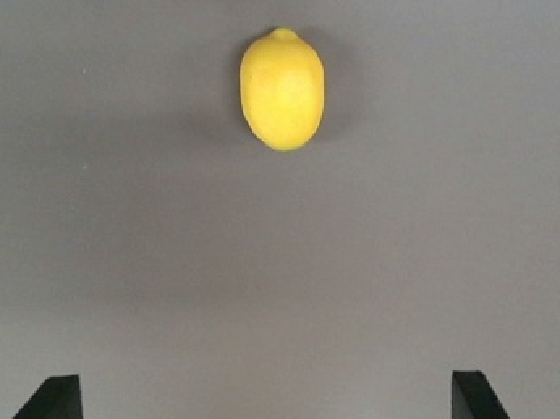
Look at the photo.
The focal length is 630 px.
gripper tip distance to the lemon (centimetres) = 30.7
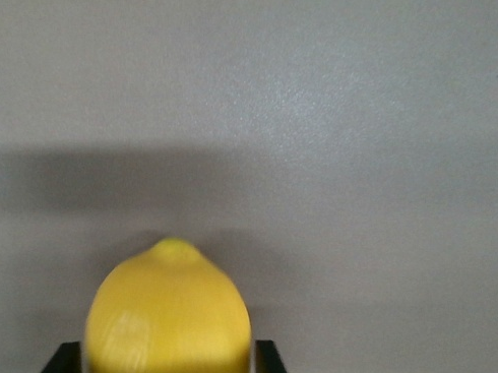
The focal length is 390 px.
gripper tip distance to the lemon (centimetres) = 3.1
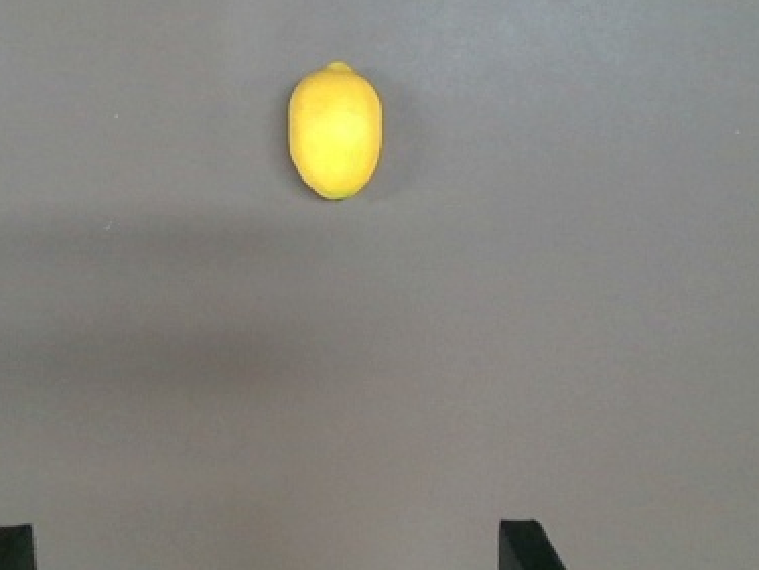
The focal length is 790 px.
gripper tip distance to the lemon (centimetres) = 37.6
